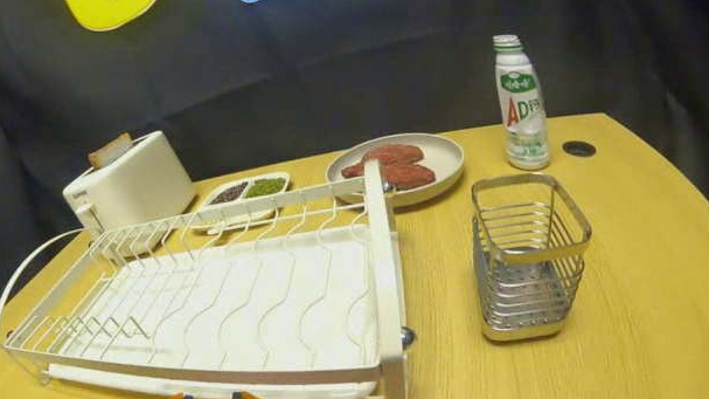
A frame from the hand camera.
- distance from camera to the point at (518, 328): 0.23m
- depth diff the point at (450, 224) - the point at (499, 371): 0.19m
- the point at (35, 178) distance from viewpoint: 0.80m
- the point at (120, 148) depth estimate: 0.56m
- the point at (229, 148) range from camera: 0.76m
- viewer distance to the point at (440, 398): 0.21m
